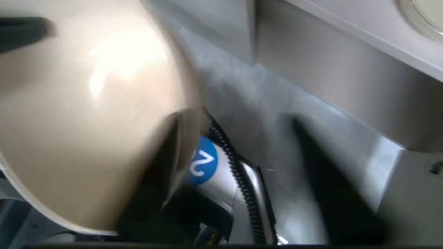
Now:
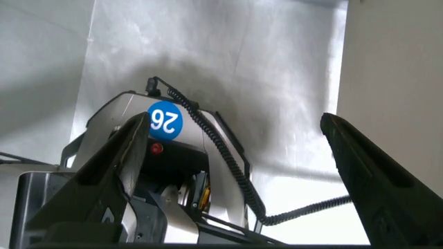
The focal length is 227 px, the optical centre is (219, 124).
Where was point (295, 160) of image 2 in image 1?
out of view
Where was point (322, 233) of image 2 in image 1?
out of view
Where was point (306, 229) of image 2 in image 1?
out of view
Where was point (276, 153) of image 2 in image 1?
out of view
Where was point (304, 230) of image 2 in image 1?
out of view
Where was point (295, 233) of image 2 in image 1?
out of view
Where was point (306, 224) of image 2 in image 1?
out of view
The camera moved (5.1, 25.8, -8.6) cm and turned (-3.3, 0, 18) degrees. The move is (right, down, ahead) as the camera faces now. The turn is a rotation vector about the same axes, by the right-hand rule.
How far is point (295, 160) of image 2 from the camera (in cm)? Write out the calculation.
Match in image 1: out of view, so can't triangulate
Estimated depth ≈ 74.1 cm
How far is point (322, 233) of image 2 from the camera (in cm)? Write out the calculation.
Match in image 1: out of view, so can't triangulate
Estimated depth ≈ 73.7 cm
